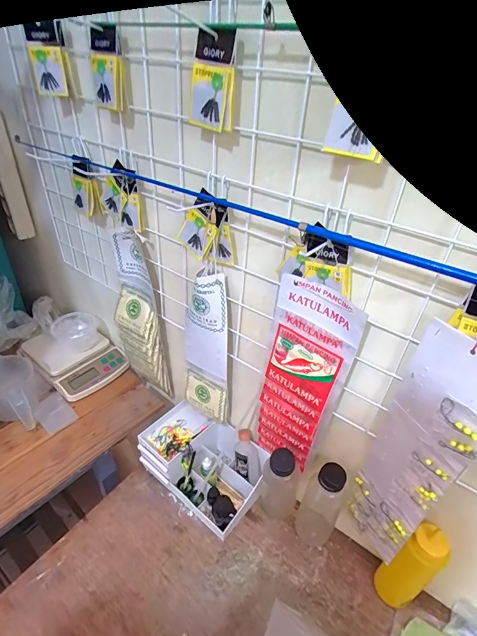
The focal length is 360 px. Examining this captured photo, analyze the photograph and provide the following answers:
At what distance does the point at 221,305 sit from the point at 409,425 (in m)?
0.30

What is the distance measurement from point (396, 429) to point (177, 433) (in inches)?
17.05

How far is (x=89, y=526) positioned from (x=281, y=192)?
2.193ft

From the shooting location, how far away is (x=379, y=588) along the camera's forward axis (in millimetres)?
596

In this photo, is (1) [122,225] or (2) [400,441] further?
(1) [122,225]

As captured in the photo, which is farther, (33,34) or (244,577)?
(244,577)

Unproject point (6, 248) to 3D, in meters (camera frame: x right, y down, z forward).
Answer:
(-0.573, -0.171, 0.886)

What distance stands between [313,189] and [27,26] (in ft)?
1.30

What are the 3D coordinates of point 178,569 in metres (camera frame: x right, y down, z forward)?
(-0.103, 0.433, 0.616)

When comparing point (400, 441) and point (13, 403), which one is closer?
point (400, 441)

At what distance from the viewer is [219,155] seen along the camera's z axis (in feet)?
1.47

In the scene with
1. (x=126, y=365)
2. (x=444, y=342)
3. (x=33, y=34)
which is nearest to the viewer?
(x=444, y=342)

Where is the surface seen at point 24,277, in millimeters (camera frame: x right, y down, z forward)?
(-600, -115, 1006)

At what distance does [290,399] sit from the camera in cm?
53.6

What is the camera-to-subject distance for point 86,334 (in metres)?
0.89

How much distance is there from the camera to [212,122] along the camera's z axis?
40.0 centimetres

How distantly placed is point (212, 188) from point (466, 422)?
1.307ft

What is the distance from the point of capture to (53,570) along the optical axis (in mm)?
601

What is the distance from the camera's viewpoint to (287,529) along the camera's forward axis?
26.40 inches

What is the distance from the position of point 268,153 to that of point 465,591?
0.71 m

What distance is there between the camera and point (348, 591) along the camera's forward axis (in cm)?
60.2

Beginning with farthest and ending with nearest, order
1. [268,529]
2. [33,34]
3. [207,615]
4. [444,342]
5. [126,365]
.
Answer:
[126,365] > [268,529] > [207,615] > [33,34] > [444,342]

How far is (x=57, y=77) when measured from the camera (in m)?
0.48
